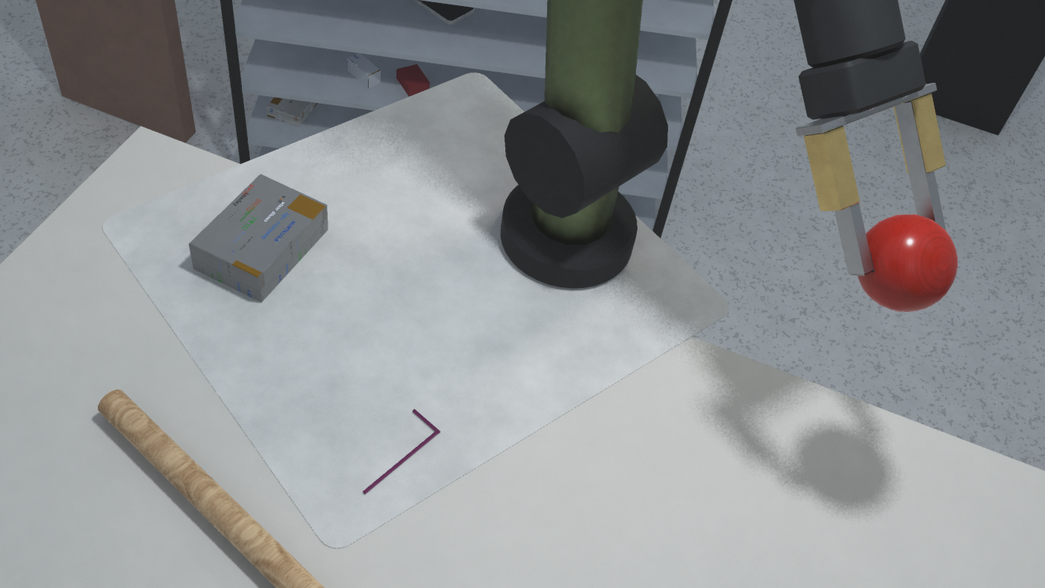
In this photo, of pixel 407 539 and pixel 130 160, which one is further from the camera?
pixel 130 160

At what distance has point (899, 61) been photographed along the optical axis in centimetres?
74.4

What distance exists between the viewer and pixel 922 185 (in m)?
0.793

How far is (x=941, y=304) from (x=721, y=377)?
1.437m

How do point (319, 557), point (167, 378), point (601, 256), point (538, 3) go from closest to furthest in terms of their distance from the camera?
point (319, 557) < point (167, 378) < point (601, 256) < point (538, 3)

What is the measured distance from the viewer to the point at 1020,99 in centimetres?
274.5

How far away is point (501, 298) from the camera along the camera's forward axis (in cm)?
103.2

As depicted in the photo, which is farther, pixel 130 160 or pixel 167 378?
pixel 130 160

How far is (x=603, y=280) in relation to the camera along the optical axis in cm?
105.0

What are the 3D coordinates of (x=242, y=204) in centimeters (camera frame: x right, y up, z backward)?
(-26.3, 8.5, -102.5)

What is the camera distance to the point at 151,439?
34.15 inches

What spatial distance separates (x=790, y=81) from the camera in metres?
2.690

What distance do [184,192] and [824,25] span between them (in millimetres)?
643

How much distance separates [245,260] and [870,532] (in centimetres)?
59.2

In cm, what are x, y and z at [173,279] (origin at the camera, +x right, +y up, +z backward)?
(-32.2, 1.3, -100.4)

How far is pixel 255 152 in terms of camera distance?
91.68 inches

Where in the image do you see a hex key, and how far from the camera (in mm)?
[409,454], 909 mm

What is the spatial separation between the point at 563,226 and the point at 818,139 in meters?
0.330
